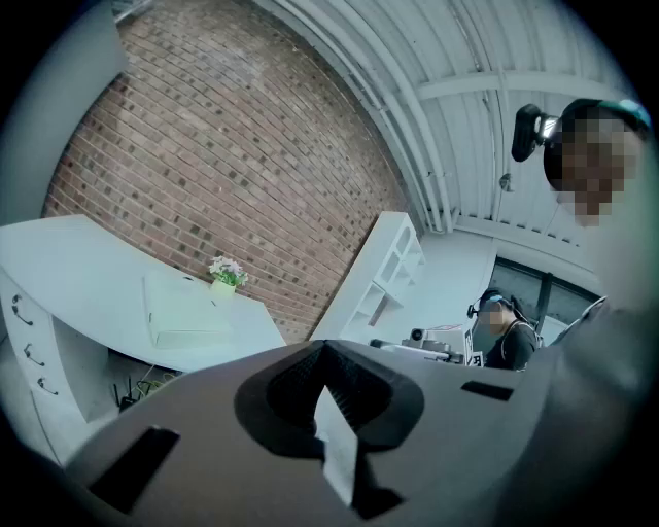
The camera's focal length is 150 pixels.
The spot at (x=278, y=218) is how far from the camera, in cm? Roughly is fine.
About 93 centimetres from the camera.
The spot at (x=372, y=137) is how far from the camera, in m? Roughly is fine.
1.18 metres from the camera.
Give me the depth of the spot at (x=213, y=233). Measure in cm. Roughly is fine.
The camera is 73 centimetres from the spot at (x=213, y=233).
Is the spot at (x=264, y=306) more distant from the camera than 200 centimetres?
nope
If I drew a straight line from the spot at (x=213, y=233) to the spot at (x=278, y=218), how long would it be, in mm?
Somewhere around 391 millimetres.
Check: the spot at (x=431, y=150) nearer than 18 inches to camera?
nope
